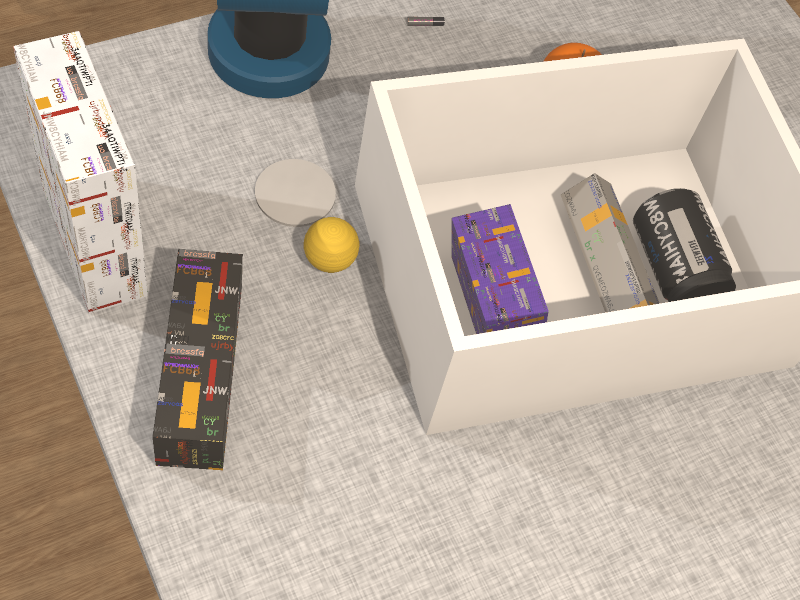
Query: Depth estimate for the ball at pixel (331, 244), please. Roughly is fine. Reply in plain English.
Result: The depth of the ball at pixel (331, 244) is 124 cm.
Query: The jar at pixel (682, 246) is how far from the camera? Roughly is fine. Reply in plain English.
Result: The jar at pixel (682, 246) sits 126 cm from the camera.
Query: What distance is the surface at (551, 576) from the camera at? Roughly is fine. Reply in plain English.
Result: From where the picture was taken, the surface at (551, 576) is about 114 cm away.
